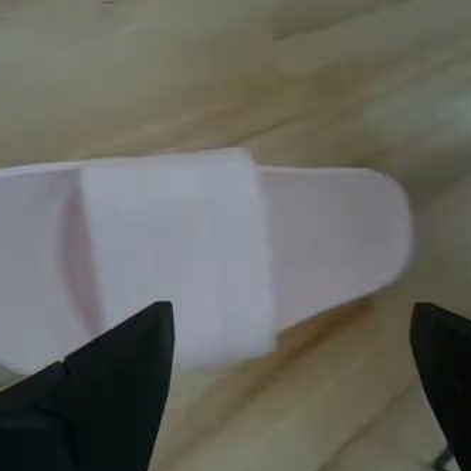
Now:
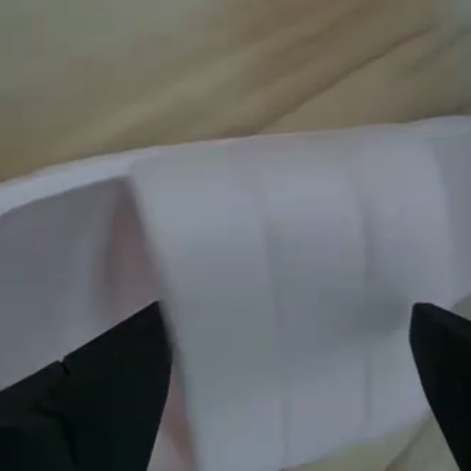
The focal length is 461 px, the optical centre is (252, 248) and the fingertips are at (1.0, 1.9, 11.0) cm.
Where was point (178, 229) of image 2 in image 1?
[103, 210]
